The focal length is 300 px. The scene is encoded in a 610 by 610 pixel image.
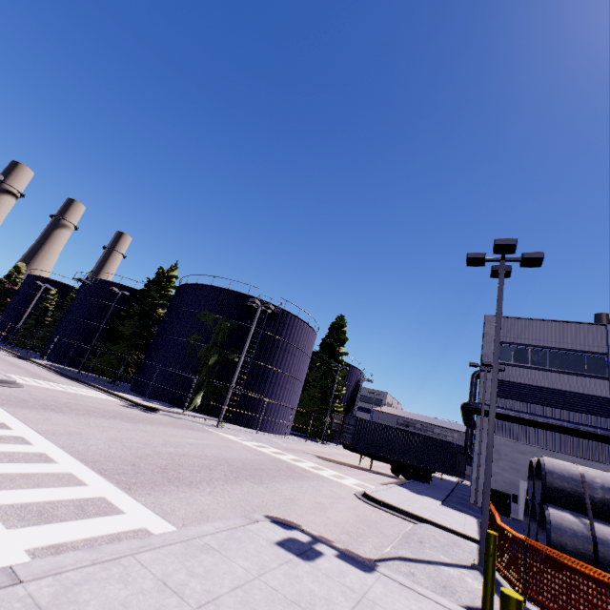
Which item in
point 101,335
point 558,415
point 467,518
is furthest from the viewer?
point 101,335

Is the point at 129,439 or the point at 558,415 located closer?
the point at 129,439

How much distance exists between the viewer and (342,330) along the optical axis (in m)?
46.0

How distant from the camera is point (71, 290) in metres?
54.0

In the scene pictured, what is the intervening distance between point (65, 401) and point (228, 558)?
15.0m

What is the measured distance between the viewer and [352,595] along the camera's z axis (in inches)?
187

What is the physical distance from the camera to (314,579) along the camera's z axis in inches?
192

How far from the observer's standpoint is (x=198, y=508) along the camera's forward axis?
7.02 m

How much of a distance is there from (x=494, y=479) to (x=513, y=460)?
1983 mm

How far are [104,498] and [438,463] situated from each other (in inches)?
1103

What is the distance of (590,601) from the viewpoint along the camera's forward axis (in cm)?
602

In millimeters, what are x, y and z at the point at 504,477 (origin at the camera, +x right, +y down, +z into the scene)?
(14567, 12620, 22250)

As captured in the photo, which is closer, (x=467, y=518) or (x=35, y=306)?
(x=467, y=518)

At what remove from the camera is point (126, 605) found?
3201 millimetres

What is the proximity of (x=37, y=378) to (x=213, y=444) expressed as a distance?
46.5ft

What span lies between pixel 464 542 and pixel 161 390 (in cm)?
2603

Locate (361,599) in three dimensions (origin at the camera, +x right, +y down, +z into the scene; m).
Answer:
(0.88, 4.54, 4.71)

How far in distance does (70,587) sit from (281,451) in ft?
62.8

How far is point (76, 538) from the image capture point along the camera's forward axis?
4562 mm

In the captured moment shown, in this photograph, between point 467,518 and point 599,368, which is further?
point 599,368

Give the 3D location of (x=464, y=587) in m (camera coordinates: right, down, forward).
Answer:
(3.53, 6.25, 6.75)

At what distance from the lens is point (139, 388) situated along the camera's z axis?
30.0 meters

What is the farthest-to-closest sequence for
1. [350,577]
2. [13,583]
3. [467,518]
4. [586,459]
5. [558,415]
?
[558,415] > [586,459] > [467,518] > [350,577] > [13,583]
